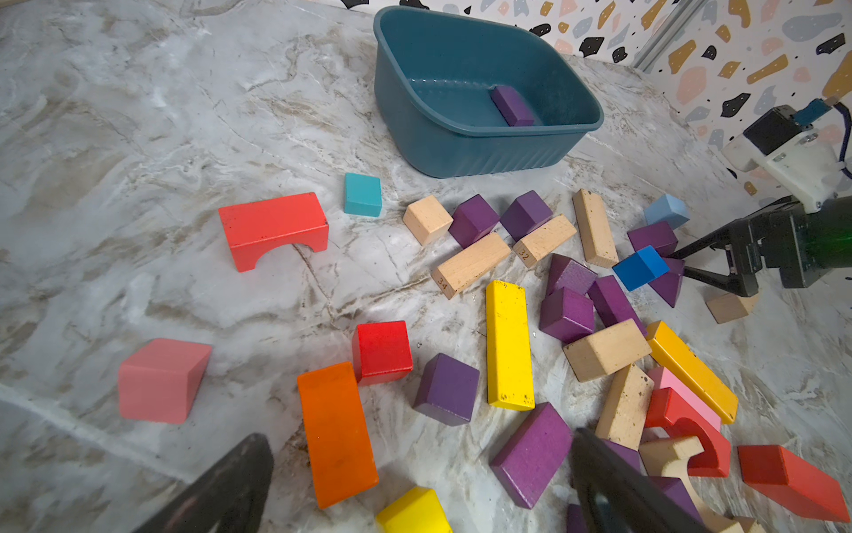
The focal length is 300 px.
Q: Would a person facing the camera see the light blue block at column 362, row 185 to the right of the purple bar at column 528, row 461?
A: yes
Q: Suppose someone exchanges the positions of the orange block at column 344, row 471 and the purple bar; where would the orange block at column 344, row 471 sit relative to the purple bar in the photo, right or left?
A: right
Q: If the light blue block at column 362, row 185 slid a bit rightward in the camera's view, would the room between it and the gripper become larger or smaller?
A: smaller
